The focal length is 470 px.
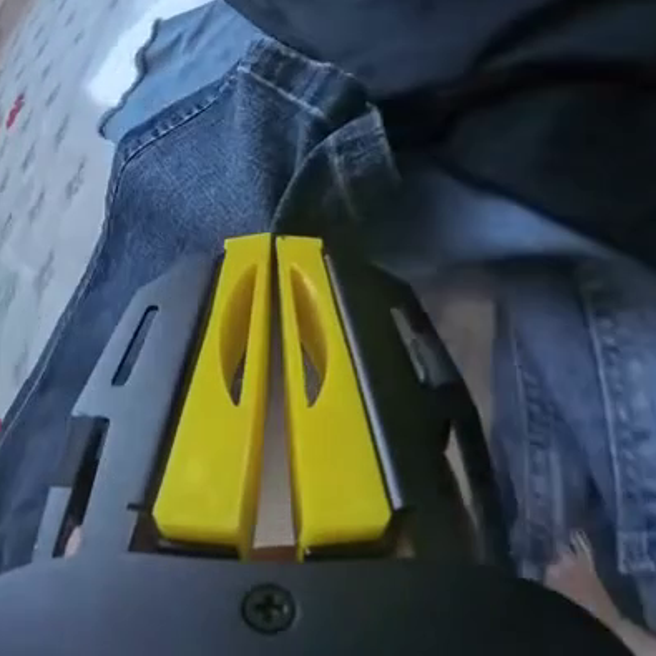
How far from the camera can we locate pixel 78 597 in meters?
0.048

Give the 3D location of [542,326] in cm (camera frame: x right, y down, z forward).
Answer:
(9.0, 0.1, 19.0)

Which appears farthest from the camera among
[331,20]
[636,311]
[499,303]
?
[331,20]

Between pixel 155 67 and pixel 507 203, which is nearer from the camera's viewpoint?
pixel 507 203

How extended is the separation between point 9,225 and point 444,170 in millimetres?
777

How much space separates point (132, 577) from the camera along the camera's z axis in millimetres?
51

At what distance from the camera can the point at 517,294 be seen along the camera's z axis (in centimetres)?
19.8

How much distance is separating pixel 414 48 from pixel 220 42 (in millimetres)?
302

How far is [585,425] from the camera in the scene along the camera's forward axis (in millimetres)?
173

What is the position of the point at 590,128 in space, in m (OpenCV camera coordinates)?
(0.097, -0.066, 0.147)

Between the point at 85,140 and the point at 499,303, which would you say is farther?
the point at 85,140

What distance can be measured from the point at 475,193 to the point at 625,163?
2.55 inches

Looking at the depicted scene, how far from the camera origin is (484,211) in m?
0.188

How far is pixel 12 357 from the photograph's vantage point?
22.30 inches

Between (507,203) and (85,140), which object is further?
(85,140)

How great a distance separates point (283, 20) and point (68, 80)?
1.789 ft

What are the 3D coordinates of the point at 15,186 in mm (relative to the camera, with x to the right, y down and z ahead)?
(-565, -244, 696)

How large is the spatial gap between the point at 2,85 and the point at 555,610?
4.887 feet

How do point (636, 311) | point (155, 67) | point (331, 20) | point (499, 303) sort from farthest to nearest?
point (155, 67), point (331, 20), point (499, 303), point (636, 311)

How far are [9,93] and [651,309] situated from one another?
4.339 feet

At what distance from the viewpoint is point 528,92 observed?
160 mm

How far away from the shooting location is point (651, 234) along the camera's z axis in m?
0.140

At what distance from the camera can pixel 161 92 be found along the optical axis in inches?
17.53
